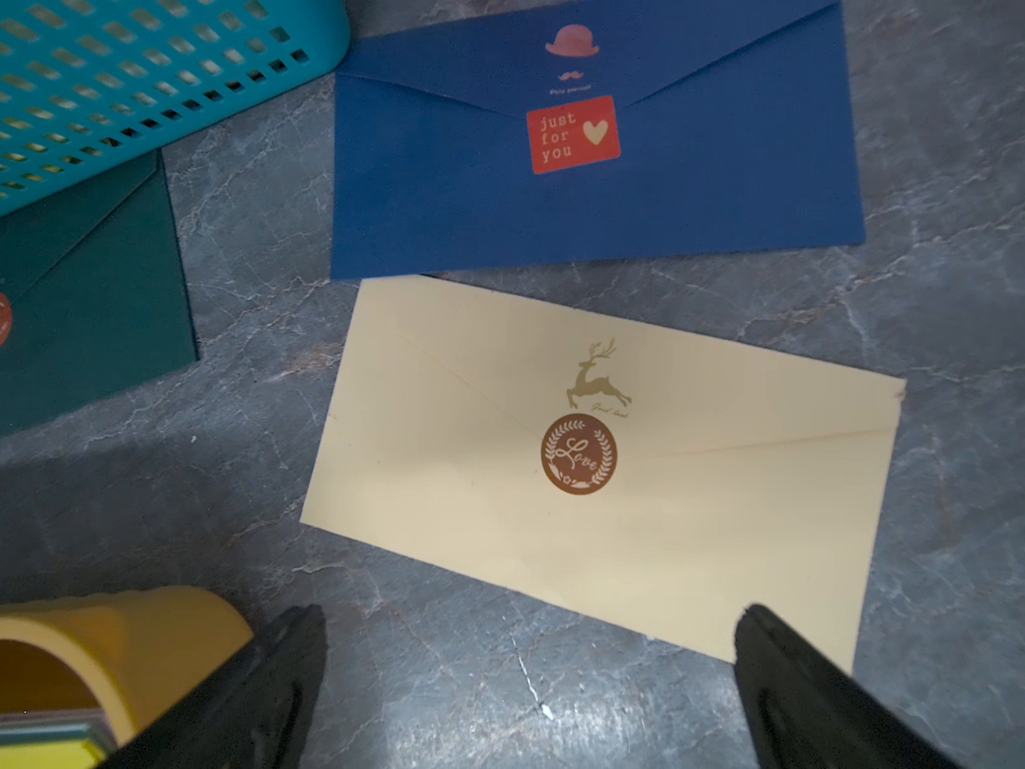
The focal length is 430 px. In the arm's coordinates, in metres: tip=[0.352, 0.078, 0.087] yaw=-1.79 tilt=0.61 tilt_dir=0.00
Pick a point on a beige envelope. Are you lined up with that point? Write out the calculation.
Beige envelope: at (591, 533)
Going straight down, the gripper lands at: (560, 545)
Gap right in the image ≈ 0.012 m
Gap up in the image ≈ 0.005 m
Image right, in the arm's axes = (cos(yaw), sin(yaw)) = (cos(-1.79), sin(-1.79)) = (-0.217, -0.976)
Image up, in the arm's axes = (-sin(yaw), cos(yaw)) = (0.976, -0.217)
Move = gap right × image right + gap up × image up = 0.012 × (-0.217, -0.976) + 0.005 × (0.976, -0.217) = (0.002, -0.013) m
Goal = tip + move = (0.352, 0.078) + (0.002, -0.013) = (0.354, 0.065) m
Length of the move = √(0.002² + (-0.013)²) = 0.013 m
Lined up (within 0.02 m)? 0.013 < 0.02, so yes
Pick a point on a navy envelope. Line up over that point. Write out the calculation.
Navy envelope: at (591, 207)
Going straight down, the gripper lands at: (560, 545)
Gap right in the image ≈ 0.014 m
Gap up in the image ≈ 0.129 m
Image right, in the arm's axes = (cos(yaw), sin(yaw)) = (cos(-1.79), sin(-1.79)) = (-0.217, -0.976)
Image up, in the arm's axes = (-sin(yaw), cos(yaw)) = (0.976, -0.217)
Move = gap right × image right + gap up × image up = 0.014 × (-0.217, -0.976) + 0.129 × (0.976, -0.217) = (0.123, -0.042) m
Goal = tip + move = (0.352, 0.078) + (0.123, -0.042) = (0.475, 0.036) m
Length of the move = √(0.123² + (-0.042)²) = 0.130 m
Lined up to begin with (within 0.02 m)? 0.130 ≥ 0.02, so no
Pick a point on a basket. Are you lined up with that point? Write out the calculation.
Basket: at (57, 100)
Going straight down, the gripper lands at: (560, 545)
Gap right in the image ≈ -0.189 m
Gap up in the image ≈ 0.159 m
Image right, in the arm's axes = (cos(yaw), sin(yaw)) = (cos(-1.79), sin(-1.79)) = (-0.217, -0.976)
Image up, in the arm's axes = (-sin(yaw), cos(yaw)) = (0.976, -0.217)
Move = gap right × image right + gap up × image up = -0.189 × (-0.217, -0.976) + 0.159 × (0.976, -0.217) = (0.196, 0.150) m
Goal = tip + move = (0.352, 0.078) + (0.196, 0.150) = (0.548, 0.228) m
Length of the move = √(0.196² + 0.150²) = 0.247 m
Lined up (within 0.02 m)? 0.247 ≥ 0.02, so no
